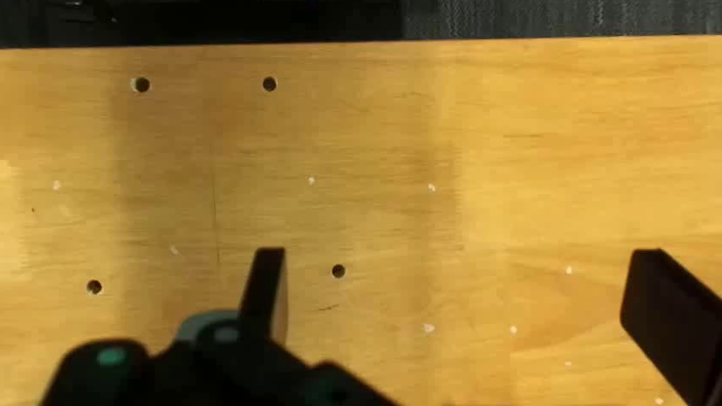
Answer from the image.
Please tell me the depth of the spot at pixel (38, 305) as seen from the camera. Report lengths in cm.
40.0
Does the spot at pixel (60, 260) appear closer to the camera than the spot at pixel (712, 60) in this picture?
Yes.
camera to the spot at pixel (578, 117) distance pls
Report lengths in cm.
45.1
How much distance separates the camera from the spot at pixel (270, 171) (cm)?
42.1
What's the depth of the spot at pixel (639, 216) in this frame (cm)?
45.9
